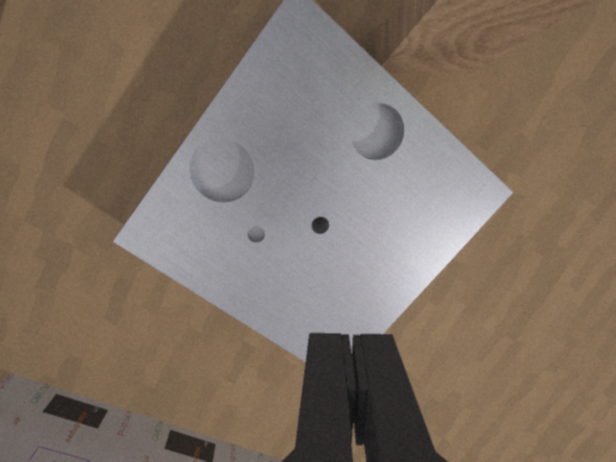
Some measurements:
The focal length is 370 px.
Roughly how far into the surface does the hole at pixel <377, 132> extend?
0.6 inches
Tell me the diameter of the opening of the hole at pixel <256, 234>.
0.5 inches
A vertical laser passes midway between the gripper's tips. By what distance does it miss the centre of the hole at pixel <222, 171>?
2.5 inches
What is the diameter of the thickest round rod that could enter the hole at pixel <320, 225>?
0.5 inches
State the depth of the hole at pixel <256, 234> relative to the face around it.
0.3 inches
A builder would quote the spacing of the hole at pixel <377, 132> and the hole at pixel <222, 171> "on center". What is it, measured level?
4.2 inches
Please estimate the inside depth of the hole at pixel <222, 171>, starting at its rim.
0.4 inches
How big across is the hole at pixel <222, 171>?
1.7 inches
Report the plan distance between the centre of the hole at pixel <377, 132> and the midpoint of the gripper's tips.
3.1 inches
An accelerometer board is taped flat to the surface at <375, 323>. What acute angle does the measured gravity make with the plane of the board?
90°
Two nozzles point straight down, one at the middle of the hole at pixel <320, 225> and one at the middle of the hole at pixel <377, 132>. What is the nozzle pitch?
2.9 inches
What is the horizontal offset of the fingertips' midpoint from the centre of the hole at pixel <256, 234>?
1.4 inches
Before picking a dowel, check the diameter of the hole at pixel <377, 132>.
1.5 inches
